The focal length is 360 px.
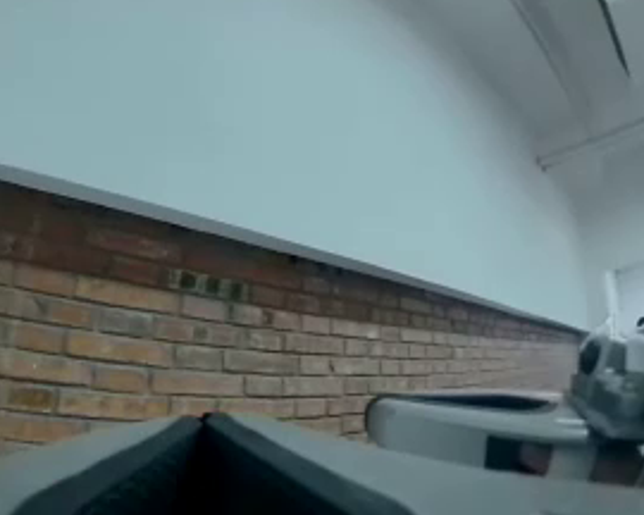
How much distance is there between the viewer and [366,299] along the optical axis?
4.137 ft

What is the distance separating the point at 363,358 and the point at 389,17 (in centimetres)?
160.1

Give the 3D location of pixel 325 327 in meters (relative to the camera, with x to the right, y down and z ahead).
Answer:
(0.014, 0.210, 1.093)

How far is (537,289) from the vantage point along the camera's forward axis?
2.522 metres

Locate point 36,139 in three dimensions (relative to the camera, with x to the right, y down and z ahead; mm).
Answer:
(-467, -206, 458)

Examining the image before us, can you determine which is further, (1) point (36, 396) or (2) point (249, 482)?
(1) point (36, 396)

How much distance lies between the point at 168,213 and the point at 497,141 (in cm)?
248.1

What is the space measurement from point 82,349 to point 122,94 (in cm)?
52.7

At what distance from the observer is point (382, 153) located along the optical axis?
1.243 m

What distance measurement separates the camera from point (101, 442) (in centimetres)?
7.4

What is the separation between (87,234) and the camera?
632 millimetres

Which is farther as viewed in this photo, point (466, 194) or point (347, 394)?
point (466, 194)

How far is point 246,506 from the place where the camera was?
8.4 cm

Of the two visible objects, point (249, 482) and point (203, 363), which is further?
point (203, 363)

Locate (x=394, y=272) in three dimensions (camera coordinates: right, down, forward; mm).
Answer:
(229, 48, 1172)

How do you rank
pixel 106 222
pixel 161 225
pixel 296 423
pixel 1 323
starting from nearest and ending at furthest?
pixel 1 323
pixel 106 222
pixel 161 225
pixel 296 423

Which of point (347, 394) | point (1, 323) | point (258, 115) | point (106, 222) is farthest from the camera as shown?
point (347, 394)

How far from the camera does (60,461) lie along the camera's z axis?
6.1cm

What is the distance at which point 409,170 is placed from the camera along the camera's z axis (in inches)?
53.55

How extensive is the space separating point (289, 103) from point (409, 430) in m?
0.933

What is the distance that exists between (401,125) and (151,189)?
1087mm

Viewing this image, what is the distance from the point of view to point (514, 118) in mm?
3217

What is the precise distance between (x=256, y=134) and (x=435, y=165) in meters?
0.963
